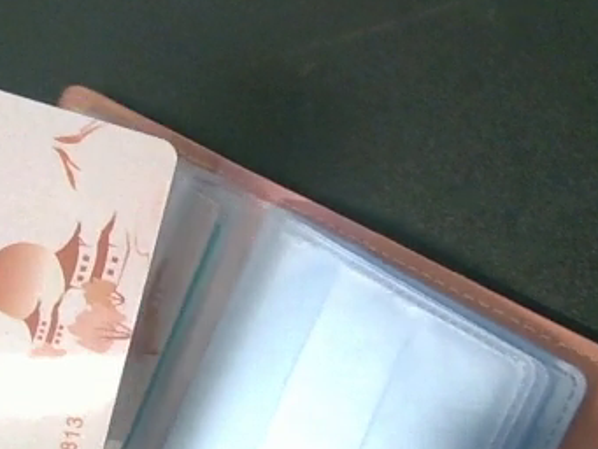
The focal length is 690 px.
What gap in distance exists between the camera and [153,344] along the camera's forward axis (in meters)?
0.146

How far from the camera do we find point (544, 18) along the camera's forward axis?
12.0 centimetres

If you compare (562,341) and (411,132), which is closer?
(562,341)

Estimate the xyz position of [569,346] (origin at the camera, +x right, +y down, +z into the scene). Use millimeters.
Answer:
(43, 19, 103)

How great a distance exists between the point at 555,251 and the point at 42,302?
0.279ft

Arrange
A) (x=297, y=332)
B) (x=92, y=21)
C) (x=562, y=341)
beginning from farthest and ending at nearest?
1. (x=92, y=21)
2. (x=297, y=332)
3. (x=562, y=341)

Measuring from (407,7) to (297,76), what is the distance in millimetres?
27

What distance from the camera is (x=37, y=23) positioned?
212 mm

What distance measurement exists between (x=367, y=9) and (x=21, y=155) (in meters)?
0.072

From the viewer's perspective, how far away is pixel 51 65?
0.667ft

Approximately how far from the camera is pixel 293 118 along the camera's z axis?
0.149 metres

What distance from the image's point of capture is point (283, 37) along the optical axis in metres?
0.155

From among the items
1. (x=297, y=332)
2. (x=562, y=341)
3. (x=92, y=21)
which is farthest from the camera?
(x=92, y=21)

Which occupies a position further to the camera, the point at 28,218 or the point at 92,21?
the point at 92,21

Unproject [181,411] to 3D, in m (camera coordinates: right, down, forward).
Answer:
(-0.023, 0.037, 0.137)

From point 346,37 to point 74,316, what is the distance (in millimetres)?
76

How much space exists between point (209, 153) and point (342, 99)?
0.034 meters

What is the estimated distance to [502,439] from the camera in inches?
3.94

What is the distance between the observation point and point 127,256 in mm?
119

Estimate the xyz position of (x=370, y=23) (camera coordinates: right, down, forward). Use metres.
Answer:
(0.015, -0.040, 0.142)

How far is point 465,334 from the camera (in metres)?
0.107

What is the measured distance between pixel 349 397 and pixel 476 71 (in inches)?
2.49
